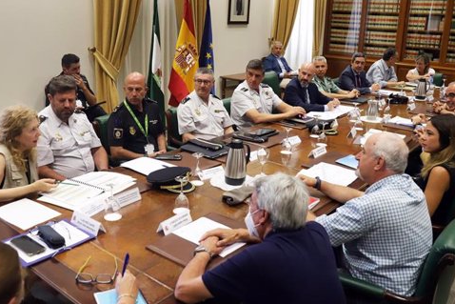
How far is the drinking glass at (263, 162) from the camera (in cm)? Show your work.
Edge pixels: (262, 147), (262, 175)
Physical size ≈ 16.7 cm
Apparent size = 175 − 147 = 28 px
Focal length ≈ 430 px
Distance from the camera = focal length × physical size ÷ apparent size = 430 × 16.7 ÷ 28 = 256.5 cm
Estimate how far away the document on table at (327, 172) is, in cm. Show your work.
Edge pixels: (303, 169), (353, 181)
Physical size ≈ 29.3 cm
Apparent size = √((353 − 303)² + (181 − 169)²) = 51 px
Distance from the camera = focal length × physical size ÷ apparent size = 430 × 29.3 ÷ 51 = 247.0 cm
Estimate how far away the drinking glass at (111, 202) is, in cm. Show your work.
Edge pixels: (111, 185), (106, 221)
Physical size ≈ 16.0 cm
Apparent size = √((111 − 106)² + (221 − 185)²) = 36 px
Distance from the camera = focal length × physical size ÷ apparent size = 430 × 16.0 ÷ 36 = 191.1 cm
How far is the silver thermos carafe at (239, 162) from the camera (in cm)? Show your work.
Edge pixels: (240, 139), (232, 186)
Physical size ≈ 24.2 cm
Apparent size = √((240 − 232)² + (186 − 139)²) = 48 px
Distance from the camera = focal length × physical size ÷ apparent size = 430 × 24.2 ÷ 48 = 216.8 cm
